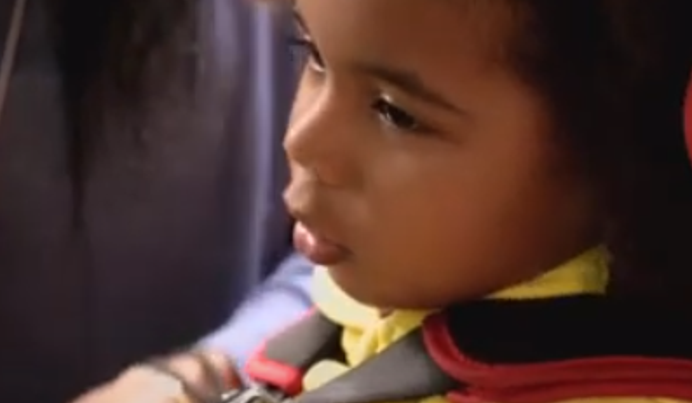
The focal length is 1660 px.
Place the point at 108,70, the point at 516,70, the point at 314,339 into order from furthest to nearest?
the point at 108,70, the point at 314,339, the point at 516,70

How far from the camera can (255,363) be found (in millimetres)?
766

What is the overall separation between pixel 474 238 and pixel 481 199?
0.06 ft

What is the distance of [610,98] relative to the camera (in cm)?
61

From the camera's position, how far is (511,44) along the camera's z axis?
0.61 m

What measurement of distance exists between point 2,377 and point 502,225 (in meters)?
0.43

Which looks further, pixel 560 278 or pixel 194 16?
pixel 194 16

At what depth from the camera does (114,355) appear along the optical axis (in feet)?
3.23

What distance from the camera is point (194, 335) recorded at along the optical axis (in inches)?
39.7

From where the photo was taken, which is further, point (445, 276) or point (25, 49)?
point (25, 49)

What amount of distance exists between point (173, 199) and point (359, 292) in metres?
0.31

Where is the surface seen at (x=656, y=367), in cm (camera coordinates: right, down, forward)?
(12, 6, 64)

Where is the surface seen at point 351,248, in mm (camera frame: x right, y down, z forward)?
(2, 19, 669)

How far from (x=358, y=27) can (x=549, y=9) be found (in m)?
0.07

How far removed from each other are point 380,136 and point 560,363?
0.11 metres

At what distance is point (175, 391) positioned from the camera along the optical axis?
85 centimetres

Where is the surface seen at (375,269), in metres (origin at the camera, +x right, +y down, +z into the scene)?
(0.01, 0.03, 0.67)

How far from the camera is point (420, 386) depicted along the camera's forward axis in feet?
2.18

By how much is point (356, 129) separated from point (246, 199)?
1.16ft

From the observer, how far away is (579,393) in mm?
636

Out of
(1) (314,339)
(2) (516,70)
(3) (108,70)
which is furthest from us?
(3) (108,70)

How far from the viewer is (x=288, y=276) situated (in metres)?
0.96

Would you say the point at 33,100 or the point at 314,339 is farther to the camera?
the point at 33,100
